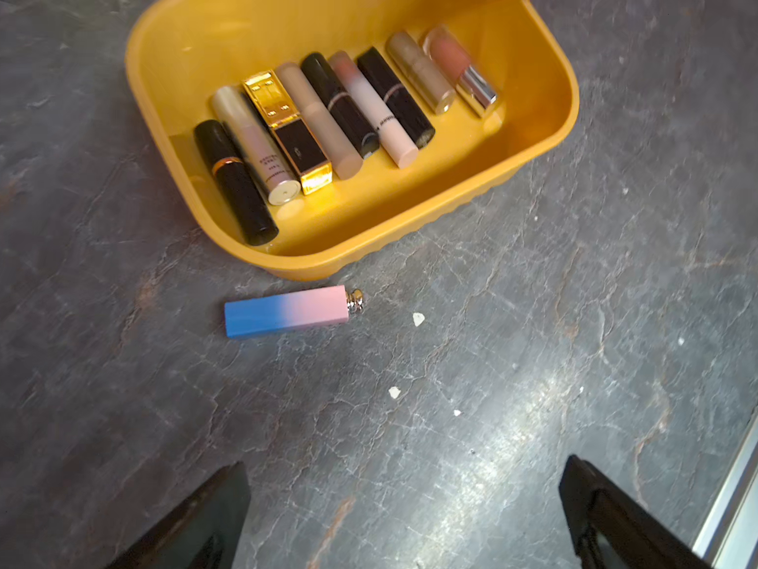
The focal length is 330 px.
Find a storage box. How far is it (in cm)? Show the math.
Pixel: (200, 43)
Edge pixels: (154, 140), (562, 140)
Size in pixels = 562 - 154 = 408 px
Real size ~ 22.2 cm
Distance = focal length * real size / size in pixels = 330 * 22.2 / 408 = 18.0 cm
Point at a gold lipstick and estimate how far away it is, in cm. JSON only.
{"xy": [269, 96], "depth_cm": 22.0}
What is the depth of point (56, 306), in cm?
19.2
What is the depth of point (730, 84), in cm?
35.6
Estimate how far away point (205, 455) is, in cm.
18.9
